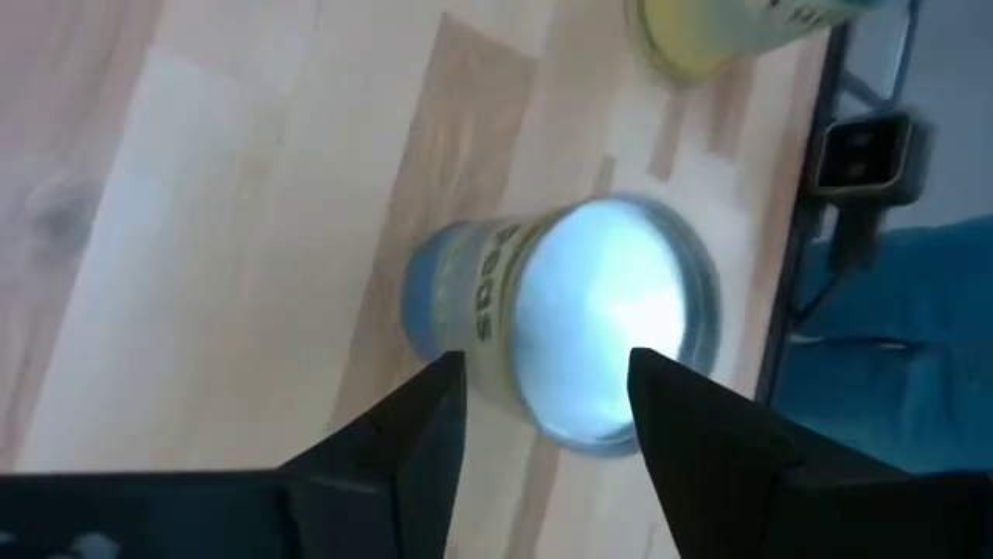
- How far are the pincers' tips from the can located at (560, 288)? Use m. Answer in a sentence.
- I'd put it at 0.025 m.
